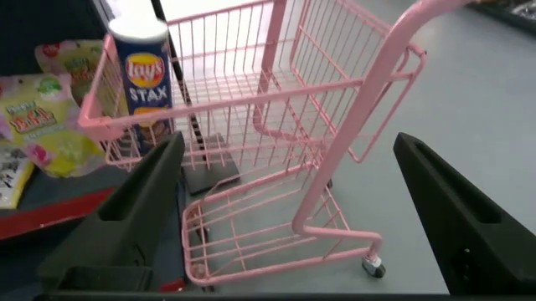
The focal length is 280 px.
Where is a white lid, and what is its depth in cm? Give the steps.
Position in the image: (132, 28)
Opposite edges: (109, 28), (167, 28)
Apparent size = 167 − 109 = 58 px
True size ≈ 6.6 cm
Depth = focal length × true size ÷ apparent size = 280 × 6.6 ÷ 58 = 31.9 cm
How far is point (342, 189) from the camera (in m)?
1.086
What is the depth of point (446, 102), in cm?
146.3
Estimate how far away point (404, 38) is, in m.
0.311
